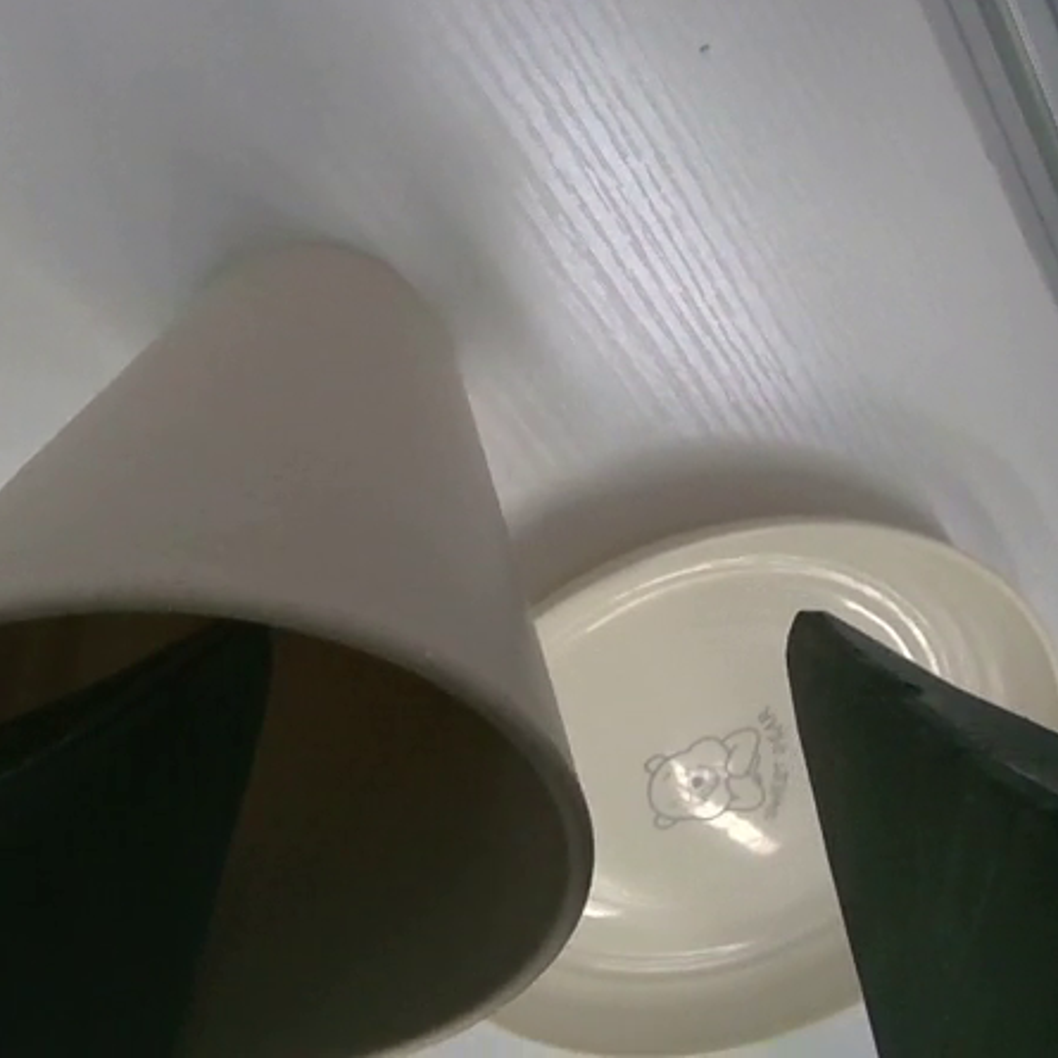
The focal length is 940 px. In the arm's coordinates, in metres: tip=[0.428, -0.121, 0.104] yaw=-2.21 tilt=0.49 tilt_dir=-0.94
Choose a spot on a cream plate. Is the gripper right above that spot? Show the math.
Cream plate: at (745, 714)
Where the gripper would land: (476, 443)
Offset right in the picture ≈ 0.076 m
Offset up in the picture ≈ -0.088 m
Picture right, in the arm's axes = (cos(yaw), sin(yaw)) = (cos(-2.21), sin(-2.21)) = (-0.597, -0.803)
Picture up, in the arm's axes = (-sin(yaw), cos(yaw)) = (0.803, -0.597)
Move = offset right · picture right + offset up · picture up = 0.076 · (-0.597, -0.803) + (-0.088) · (0.803, -0.597) = (-0.116, -0.008) m
Goal = tip + move = (0.428, -0.121) + (-0.116, -0.008) = (0.312, -0.129) m
Distance to move = √((-0.116)² + (-0.008)²) = 0.116 m
Lined up (within 0.02 m)? 0.116 ≥ 0.02, so no
